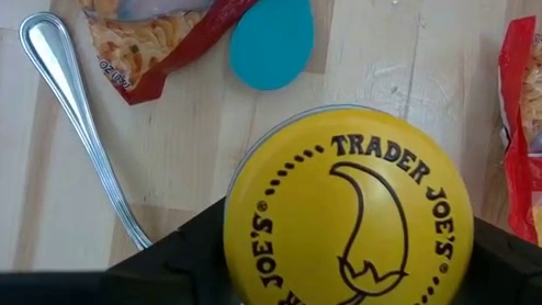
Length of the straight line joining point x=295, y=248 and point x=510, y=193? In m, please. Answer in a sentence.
My estimate is 0.127 metres.
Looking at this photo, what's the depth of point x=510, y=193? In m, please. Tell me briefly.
Somewhere near 0.147 metres.
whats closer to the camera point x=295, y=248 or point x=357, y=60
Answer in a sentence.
The nearer one is point x=295, y=248.
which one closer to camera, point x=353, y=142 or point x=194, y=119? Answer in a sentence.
That would be point x=353, y=142.
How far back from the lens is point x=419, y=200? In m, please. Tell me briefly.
About 0.065 metres.
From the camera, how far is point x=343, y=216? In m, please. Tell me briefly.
0.066 metres, roughly.
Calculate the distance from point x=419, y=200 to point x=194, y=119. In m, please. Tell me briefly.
Approximately 0.129 metres.
